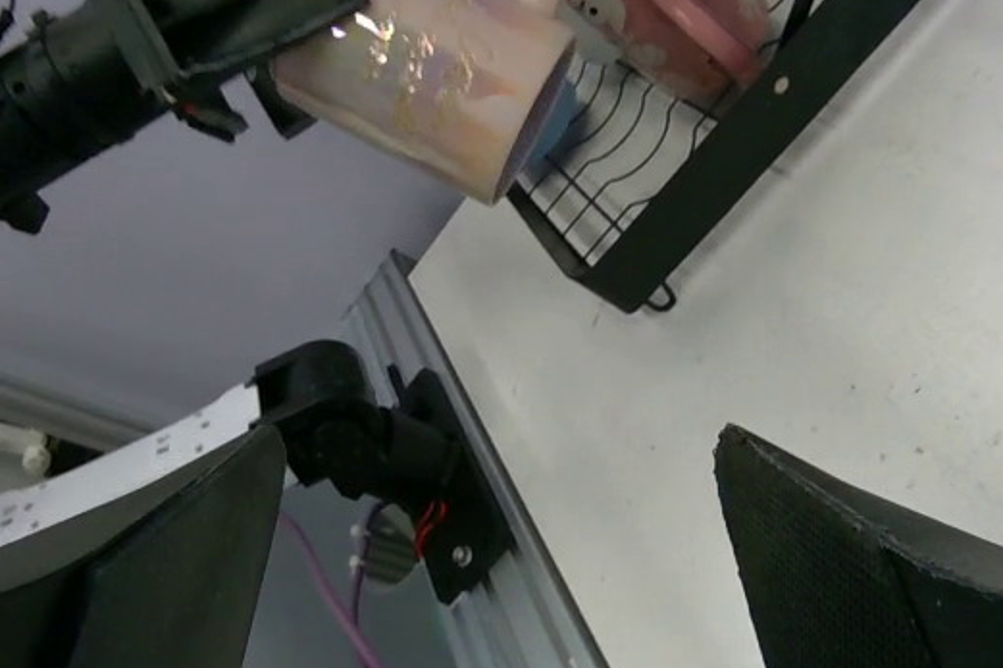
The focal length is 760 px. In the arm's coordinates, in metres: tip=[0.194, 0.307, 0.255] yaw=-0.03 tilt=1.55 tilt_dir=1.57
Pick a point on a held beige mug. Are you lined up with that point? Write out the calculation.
Held beige mug: at (432, 58)
Spot straight below the gripper: (969, 659)
Offset right in the picture ≈ -0.048 m
Offset up in the picture ≈ 0.195 m
Picture right, in the arm's axes = (cos(yaw), sin(yaw)) = (cos(-0.03), sin(-0.03)) = (1.000, -0.030)
Picture up, in the arm's axes = (-sin(yaw), cos(yaw)) = (0.030, 1.000)
Move = offset right × picture right + offset up × picture up = -0.048 × (1.000, -0.030) + 0.195 × (0.030, 1.000) = (-0.042, 0.196) m
New position = tip + move = (0.194, 0.307) + (-0.042, 0.196) = (0.152, 0.503) m
Length of the move = √((-0.042)² + 0.196²) = 0.200 m
Lined up (within 0.02 m)? 0.200 ≥ 0.02, so no
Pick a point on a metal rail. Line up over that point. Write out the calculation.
Metal rail: at (526, 638)
Spot straight below the gripper: (969, 659)
Offset right in the picture ≈ -0.229 m
Offset up in the picture ≈ 0.055 m
Picture right, in the arm's axes = (cos(yaw), sin(yaw)) = (cos(-0.03), sin(-0.03)) = (1.000, -0.030)
Picture up, in the arm's axes = (-sin(yaw), cos(yaw)) = (0.030, 1.000)
Move = offset right × picture right + offset up × picture up = -0.229 × (1.000, -0.030) + 0.055 × (0.030, 1.000) = (-0.227, 0.062) m
New position = tip + move = (0.194, 0.307) + (-0.227, 0.062) = (-0.033, 0.369) m
Length of the move = √((-0.227)² + 0.062²) = 0.235 m
Lined up before the move (within 0.02 m)? 0.235 ≥ 0.02, so no
